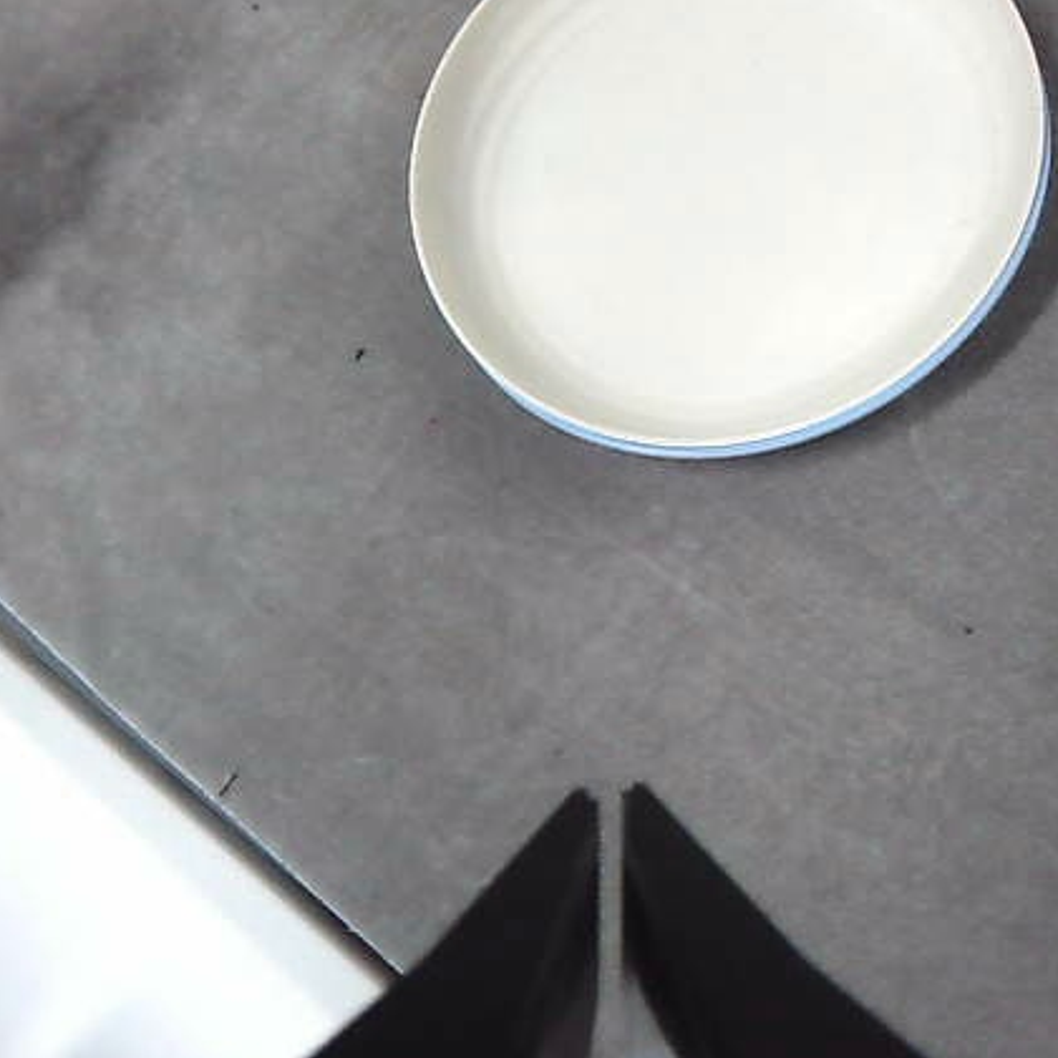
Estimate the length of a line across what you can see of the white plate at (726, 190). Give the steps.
Actual size ≈ 20.4 cm
Edges: (411, 204), (1039, 204)
Apparent size = 1039 - 411 = 628 px
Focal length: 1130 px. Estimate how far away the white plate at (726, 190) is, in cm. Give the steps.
Depth = focal length × actual size / apparent size = 1130 × 20.4 / 628 = 36.7 cm
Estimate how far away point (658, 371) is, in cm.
37.2
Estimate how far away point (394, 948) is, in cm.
34.5
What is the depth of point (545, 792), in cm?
34.7
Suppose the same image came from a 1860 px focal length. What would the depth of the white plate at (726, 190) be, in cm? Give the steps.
Depth = focal length × actual size / apparent size = 1860 × 20.4 / 628 = 60.4 cm
